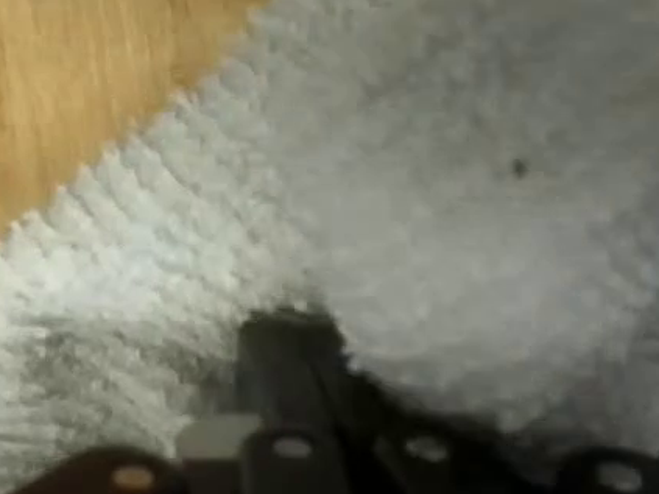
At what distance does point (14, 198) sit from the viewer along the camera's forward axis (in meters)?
0.34

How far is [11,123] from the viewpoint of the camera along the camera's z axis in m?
0.33

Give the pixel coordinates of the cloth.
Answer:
(97,310)

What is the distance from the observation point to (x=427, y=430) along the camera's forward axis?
0.13m

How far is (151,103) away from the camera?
1.087 ft

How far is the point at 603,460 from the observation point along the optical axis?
4.91 inches
